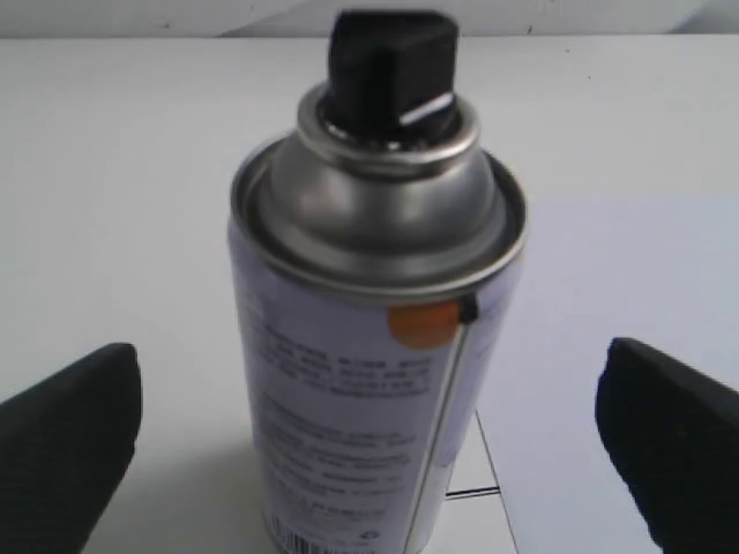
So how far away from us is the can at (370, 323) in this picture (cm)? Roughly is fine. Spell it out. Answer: Nine centimetres
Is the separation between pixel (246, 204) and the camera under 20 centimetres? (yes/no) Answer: Yes
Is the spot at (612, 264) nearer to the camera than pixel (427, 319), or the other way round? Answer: Pixel (427, 319)
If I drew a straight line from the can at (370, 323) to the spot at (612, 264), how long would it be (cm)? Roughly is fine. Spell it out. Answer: Twenty-four centimetres
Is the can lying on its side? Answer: No, it is standing upright.
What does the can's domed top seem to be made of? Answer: It seems to be made of bare, silvery metal.
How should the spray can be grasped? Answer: Gently around its body, avoiding the nozzle.
